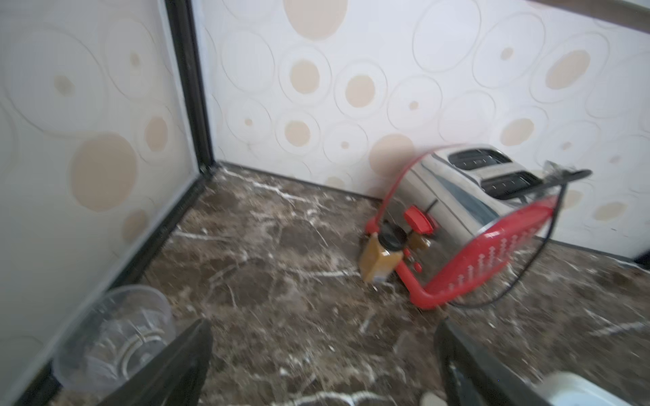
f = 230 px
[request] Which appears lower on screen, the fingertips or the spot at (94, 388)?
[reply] the spot at (94, 388)
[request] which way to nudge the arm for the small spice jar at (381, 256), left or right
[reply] right
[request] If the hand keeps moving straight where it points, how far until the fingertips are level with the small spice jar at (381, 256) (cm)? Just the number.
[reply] 20.9
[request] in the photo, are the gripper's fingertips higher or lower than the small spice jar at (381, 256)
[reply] lower
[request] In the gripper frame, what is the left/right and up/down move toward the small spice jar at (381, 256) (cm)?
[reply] right: 9.0, down: 13.3
